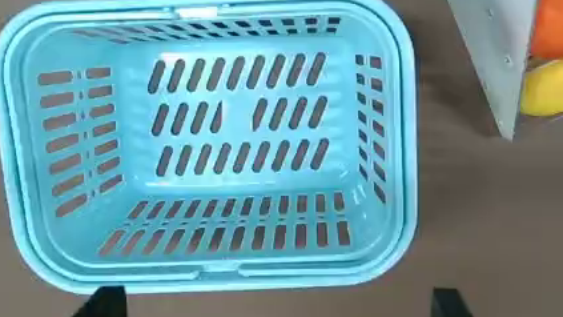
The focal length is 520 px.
Before grasping the basket at x=209, y=275, should you move the gripper right? -> No.
The basket at x=209, y=275 — how far ahead of the fingertips along the approach axis? Give it in m. Number only. -> 0.25
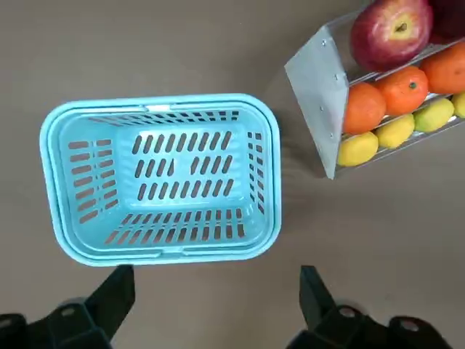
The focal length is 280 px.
Before grasping the basket at x=160, y=182, should you move the gripper right? -> No.
The basket at x=160, y=182 — how far ahead of the fingertips along the approach axis? Give it in m. Number only. -> 0.41
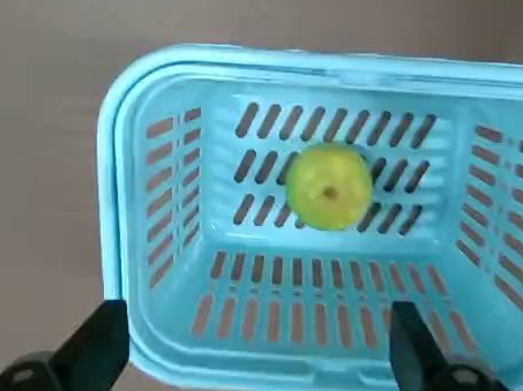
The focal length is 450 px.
Before grasping the green apple at x=330, y=186, should you move the gripper right? -> Yes.
The green apple at x=330, y=186 — how far ahead of the fingertips along the approach axis? Give it in m. Number only. -> 0.24
